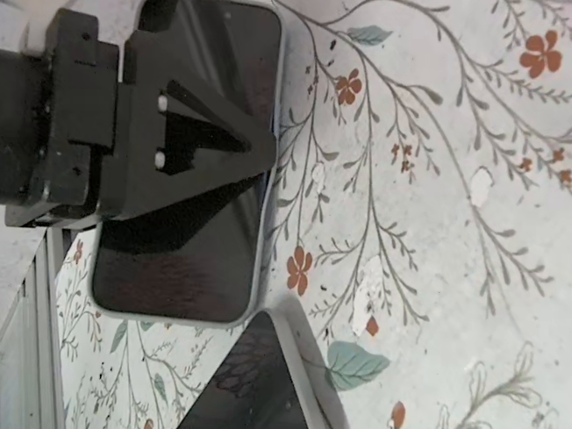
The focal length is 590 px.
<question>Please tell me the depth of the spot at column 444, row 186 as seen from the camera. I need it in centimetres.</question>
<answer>19.7 cm</answer>
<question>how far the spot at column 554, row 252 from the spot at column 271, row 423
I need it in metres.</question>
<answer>0.126 m</answer>
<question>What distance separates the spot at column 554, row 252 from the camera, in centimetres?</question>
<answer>16.1 cm</answer>
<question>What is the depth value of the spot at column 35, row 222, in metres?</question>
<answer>0.260 m</answer>
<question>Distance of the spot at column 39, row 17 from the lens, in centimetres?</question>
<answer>23.4 cm</answer>
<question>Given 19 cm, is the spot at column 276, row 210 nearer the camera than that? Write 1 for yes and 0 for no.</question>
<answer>0</answer>
